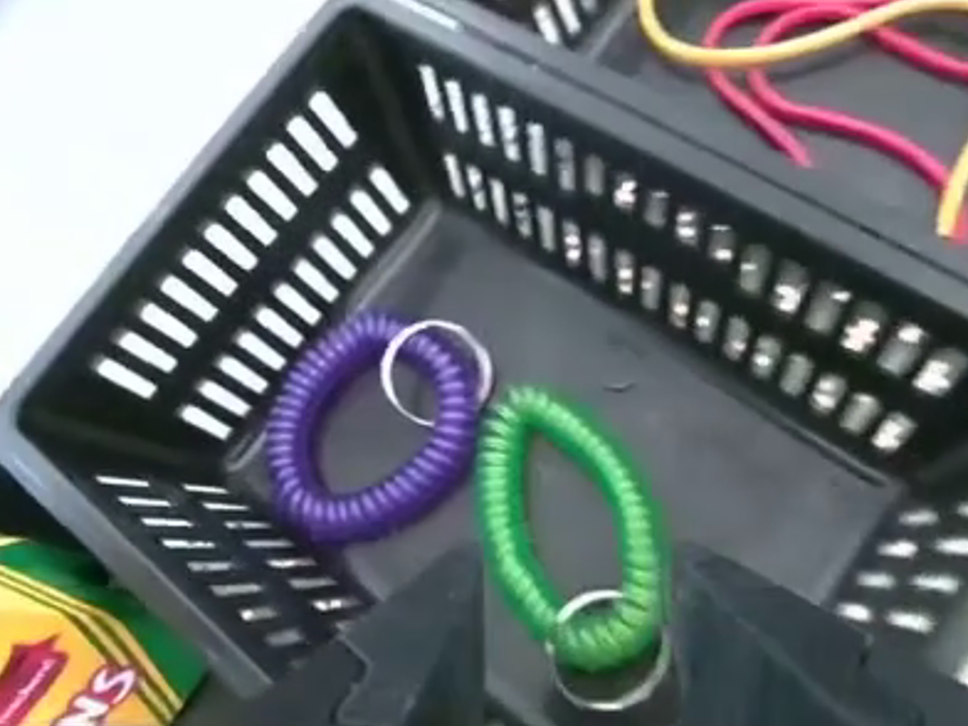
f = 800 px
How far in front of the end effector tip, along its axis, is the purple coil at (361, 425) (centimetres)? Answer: Close to 8.5 cm.
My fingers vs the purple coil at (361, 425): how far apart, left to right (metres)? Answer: Roughly 0.046 m to the left for the purple coil at (361, 425).
